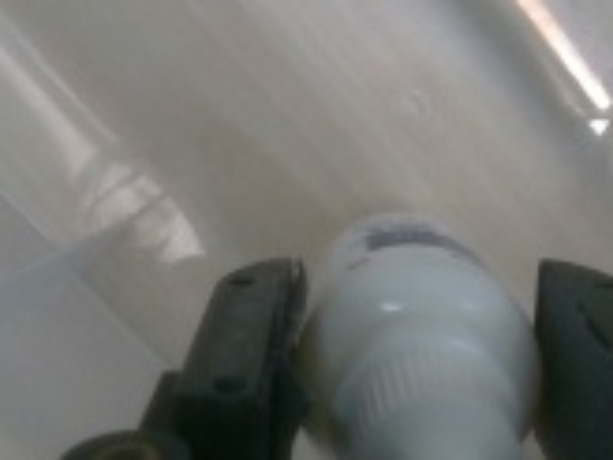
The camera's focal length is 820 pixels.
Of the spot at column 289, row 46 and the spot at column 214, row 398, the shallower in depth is the spot at column 214, row 398.
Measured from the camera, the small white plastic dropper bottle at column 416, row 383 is 3.0 in away.
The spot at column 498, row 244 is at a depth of 6.3 in.
